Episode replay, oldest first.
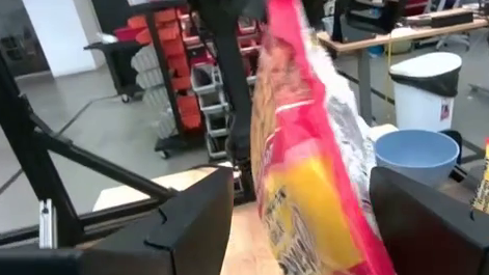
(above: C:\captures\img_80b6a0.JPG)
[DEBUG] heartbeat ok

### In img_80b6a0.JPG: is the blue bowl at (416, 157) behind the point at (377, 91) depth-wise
no

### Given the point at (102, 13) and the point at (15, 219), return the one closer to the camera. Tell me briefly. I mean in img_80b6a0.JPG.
The point at (15, 219) is nearer the lens.

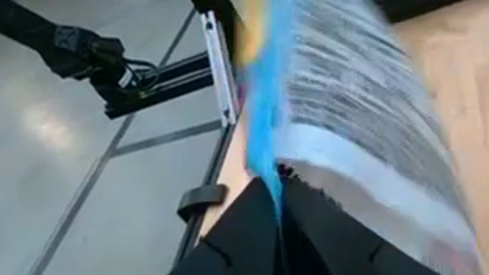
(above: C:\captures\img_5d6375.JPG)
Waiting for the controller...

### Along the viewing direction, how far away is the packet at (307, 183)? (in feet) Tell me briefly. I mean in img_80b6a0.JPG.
0.3 ft.

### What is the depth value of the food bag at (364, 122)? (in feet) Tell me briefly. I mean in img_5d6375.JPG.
Depth: 0.4 ft.

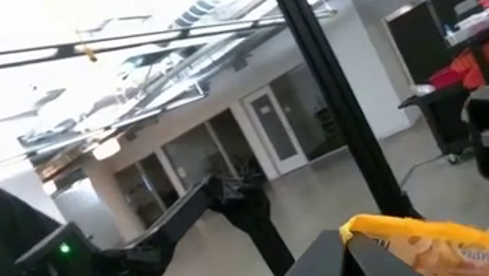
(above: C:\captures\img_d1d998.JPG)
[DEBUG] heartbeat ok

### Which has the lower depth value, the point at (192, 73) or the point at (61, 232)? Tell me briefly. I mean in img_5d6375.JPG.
The point at (192, 73) is closest.

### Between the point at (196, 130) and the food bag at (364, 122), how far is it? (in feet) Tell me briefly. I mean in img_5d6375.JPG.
Best guess: 7.6 ft.

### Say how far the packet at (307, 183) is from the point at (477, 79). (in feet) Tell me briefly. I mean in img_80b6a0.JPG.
Around 12.3 ft, point to point.

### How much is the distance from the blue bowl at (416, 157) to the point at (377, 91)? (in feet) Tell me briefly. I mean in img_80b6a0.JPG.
9.4 ft

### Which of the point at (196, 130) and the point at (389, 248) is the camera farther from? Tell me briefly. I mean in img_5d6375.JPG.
That's the point at (196, 130).

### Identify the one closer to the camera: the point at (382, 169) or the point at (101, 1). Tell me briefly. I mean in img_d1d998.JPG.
The point at (382, 169), I think.

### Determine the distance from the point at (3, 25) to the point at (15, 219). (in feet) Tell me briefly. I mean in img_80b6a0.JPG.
They're about 11.7 ft apart.

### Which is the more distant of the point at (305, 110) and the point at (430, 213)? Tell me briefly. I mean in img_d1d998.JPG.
That's the point at (305, 110).

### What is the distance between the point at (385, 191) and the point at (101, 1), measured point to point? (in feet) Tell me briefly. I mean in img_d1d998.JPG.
They're about 12.5 ft apart.

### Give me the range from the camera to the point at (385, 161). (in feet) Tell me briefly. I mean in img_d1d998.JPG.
Depth: 2.2 ft.

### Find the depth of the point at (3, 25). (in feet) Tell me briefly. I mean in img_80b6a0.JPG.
15.4 ft or so.

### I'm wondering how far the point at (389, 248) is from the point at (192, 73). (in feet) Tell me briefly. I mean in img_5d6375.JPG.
approx 2.4 ft

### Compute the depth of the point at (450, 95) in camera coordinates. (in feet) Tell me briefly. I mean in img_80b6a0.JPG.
6.6 ft.

